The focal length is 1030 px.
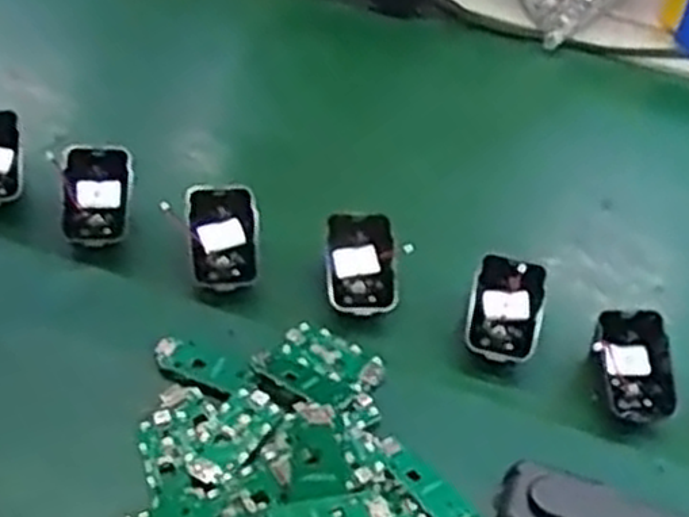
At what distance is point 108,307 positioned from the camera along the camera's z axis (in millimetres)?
658

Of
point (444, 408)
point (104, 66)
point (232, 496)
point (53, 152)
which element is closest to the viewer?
point (232, 496)

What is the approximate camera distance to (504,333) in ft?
2.135

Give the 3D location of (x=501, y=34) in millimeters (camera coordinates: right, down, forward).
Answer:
(135, -193, 907)

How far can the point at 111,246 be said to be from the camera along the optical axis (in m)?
0.677

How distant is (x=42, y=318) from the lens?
2.198ft

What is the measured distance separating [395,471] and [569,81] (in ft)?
1.510

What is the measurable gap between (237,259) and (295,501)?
18.3 cm

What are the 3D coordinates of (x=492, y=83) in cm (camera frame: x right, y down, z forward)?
(12.8, -15.1, 90.7)

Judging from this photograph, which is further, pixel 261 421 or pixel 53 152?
pixel 53 152

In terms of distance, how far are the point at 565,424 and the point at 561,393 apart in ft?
0.074

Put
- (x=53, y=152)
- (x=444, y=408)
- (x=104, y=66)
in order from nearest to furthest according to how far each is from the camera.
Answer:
(x=444, y=408)
(x=53, y=152)
(x=104, y=66)

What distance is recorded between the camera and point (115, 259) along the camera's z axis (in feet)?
2.212

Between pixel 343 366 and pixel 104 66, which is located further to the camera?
pixel 104 66

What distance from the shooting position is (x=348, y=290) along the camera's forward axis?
66.3 centimetres

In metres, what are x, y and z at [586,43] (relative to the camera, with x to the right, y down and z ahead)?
(0.207, -0.183, 0.901)

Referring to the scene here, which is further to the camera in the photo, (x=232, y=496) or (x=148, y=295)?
(x=148, y=295)

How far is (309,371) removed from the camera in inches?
24.42

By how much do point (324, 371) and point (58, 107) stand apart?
0.549 meters

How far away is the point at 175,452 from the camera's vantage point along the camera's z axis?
1.881 feet

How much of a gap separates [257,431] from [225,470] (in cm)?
3.0

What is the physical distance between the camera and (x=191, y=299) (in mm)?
653

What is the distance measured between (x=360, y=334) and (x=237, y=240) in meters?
0.106
